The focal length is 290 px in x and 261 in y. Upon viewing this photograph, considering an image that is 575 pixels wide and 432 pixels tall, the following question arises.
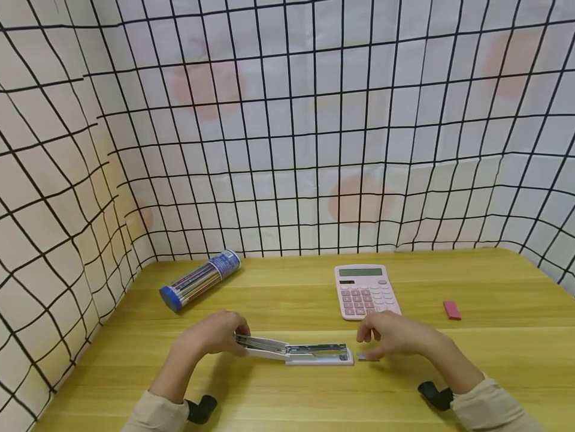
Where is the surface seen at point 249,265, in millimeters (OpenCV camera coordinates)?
(-104, 147, 774)

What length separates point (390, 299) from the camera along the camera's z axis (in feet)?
2.08

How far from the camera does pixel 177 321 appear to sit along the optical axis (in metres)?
0.62

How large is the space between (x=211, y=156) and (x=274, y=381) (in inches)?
20.66

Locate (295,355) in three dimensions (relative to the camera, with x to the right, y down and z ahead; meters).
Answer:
(0.014, 0.276, 0.517)

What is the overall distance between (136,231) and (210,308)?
0.997 feet

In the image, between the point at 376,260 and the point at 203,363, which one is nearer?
the point at 203,363

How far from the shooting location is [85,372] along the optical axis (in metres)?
0.50

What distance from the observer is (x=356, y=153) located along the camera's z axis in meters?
0.67

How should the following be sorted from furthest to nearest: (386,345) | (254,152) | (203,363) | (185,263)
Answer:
(185,263)
(254,152)
(203,363)
(386,345)

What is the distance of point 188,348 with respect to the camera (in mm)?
396

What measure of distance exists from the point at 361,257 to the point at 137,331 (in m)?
0.57

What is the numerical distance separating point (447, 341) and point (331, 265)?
13.28 inches

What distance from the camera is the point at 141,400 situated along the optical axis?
0.36 m

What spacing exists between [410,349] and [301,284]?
28.3 cm

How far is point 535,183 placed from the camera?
685 mm

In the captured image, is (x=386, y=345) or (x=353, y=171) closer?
(x=386, y=345)

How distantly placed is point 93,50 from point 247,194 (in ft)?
1.46

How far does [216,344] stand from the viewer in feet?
1.40

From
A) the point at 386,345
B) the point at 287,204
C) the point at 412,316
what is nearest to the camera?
the point at 386,345

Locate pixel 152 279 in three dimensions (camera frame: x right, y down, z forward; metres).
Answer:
(-0.359, 0.189, 0.743)

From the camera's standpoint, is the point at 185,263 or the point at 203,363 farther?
the point at 185,263

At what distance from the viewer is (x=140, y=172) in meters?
0.68
